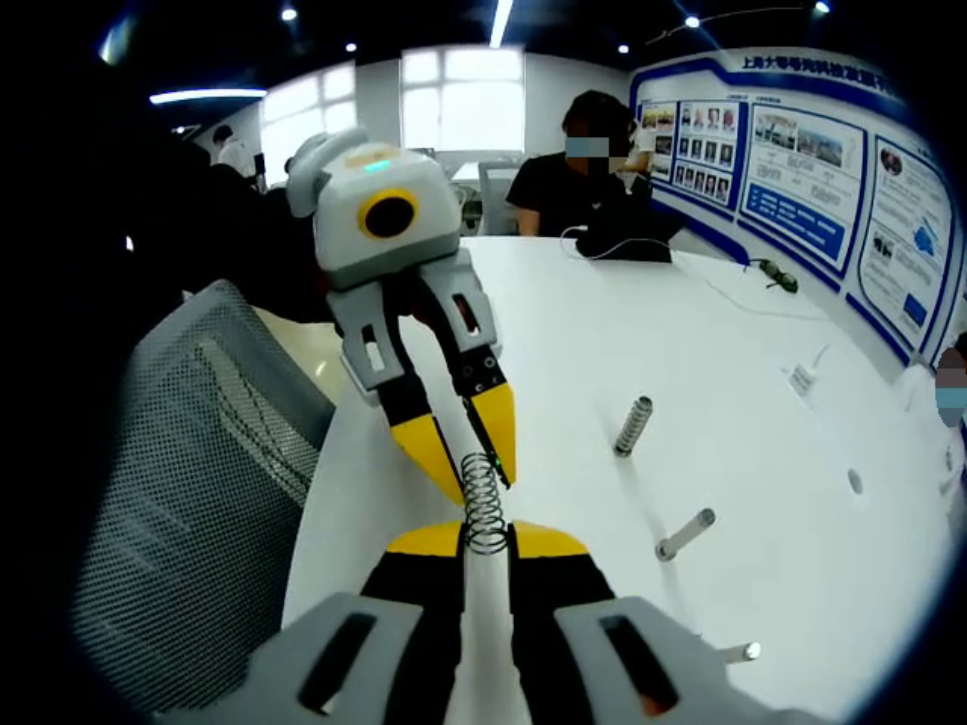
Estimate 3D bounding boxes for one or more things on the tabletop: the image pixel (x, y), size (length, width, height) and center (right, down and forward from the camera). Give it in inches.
metal rod: [670, 547], [0.6, 0.4, 2.2], [4.9, 4.3, 5.8] in

